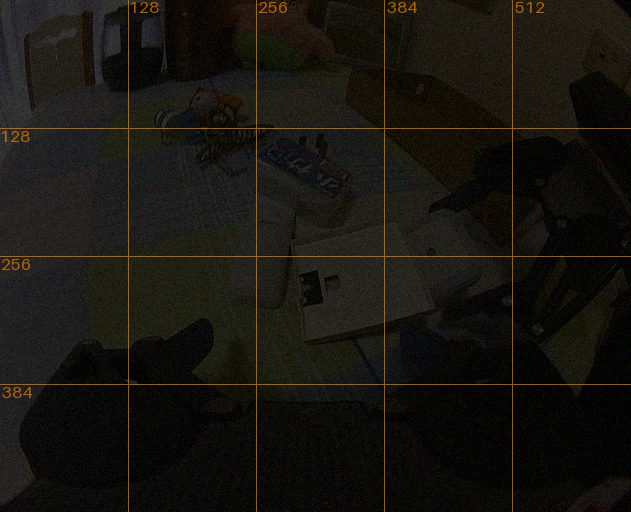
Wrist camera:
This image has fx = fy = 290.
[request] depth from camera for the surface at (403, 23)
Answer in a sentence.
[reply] The surface at (403, 23) appears at a camera distance of 50.7 centimetres.
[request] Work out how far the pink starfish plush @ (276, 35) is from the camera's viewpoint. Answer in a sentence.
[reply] The camera is separated from the pink starfish plush @ (276, 35) by 42.8 centimetres.
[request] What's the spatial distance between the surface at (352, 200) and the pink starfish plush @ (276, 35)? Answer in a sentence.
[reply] Measured point to point, the surface at (352, 200) and the pink starfish plush @ (276, 35) are 38.1 centimetres apart.
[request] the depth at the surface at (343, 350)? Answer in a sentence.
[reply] In camera coordinates, the surface at (343, 350) has a depth of 18.9 centimetres.
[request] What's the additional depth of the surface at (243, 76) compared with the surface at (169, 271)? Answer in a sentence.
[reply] The depth gap between the surface at (169, 271) and the farther surface at (243, 76) is 26.8 centimetres.
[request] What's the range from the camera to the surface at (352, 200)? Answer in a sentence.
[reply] The distance between the lens and the surface at (352, 200) is 28.7 centimetres.
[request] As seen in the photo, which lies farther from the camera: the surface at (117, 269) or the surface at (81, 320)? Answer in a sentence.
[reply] Of the surface at (117, 269) and the surface at (81, 320), the one with the larger depth is the surface at (117, 269).
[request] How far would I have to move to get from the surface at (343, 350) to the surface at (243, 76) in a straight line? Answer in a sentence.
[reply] In the real scene, the surface at (343, 350) and the surface at (243, 76) are separated by 50.5 centimetres, point to point.
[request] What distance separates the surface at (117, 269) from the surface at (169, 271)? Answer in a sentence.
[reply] distance from the surface at (117, 269) to the surface at (169, 271) is roughly 4.6 centimetres
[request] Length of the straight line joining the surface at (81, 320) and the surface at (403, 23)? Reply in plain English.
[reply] Straight-line distance, the surface at (81, 320) to the surface at (403, 23): 77.6 centimetres.
